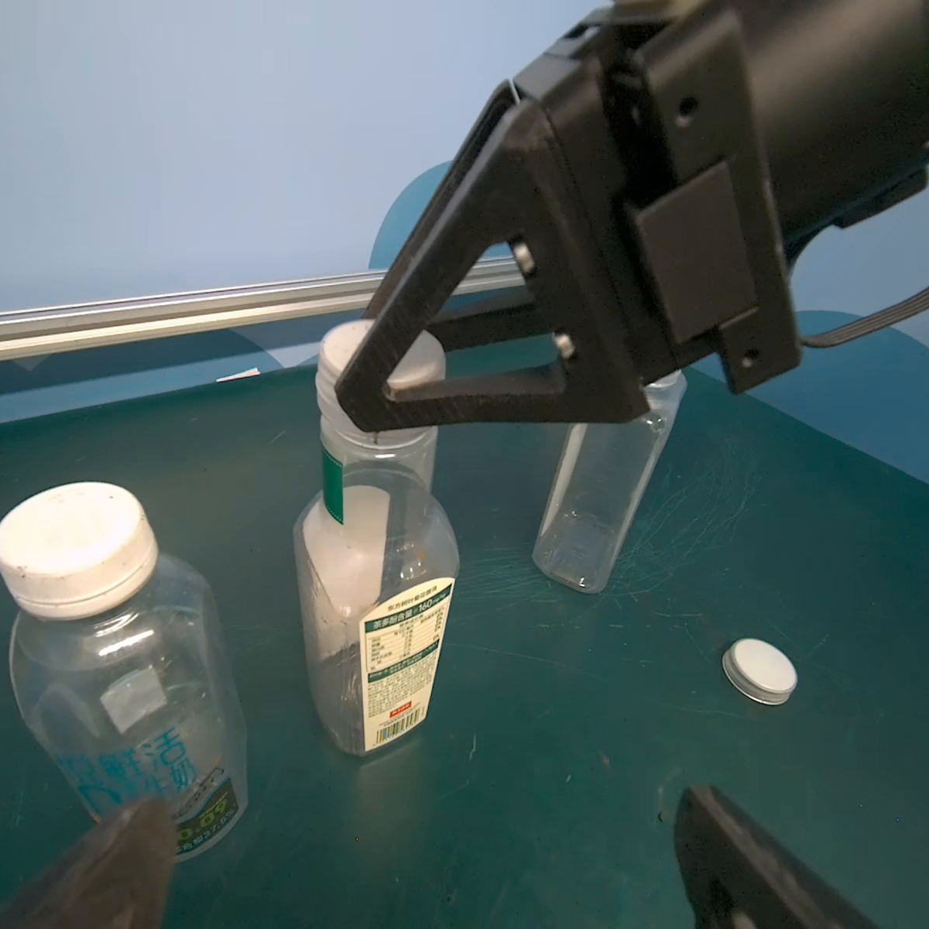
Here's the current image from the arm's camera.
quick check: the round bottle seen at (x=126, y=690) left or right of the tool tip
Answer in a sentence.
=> Compared with the jaws, the round bottle seen at (x=126, y=690) is off to the left.
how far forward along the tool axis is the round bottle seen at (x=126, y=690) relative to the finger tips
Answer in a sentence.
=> The forward distance from the fingertips along the tool axis to the round bottle seen at (x=126, y=690) is 4.9 centimetres.
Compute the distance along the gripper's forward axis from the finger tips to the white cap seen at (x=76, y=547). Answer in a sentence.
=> The remaining forward travel before the fingers are even with the white cap seen at (x=76, y=547) is 5.2 centimetres.
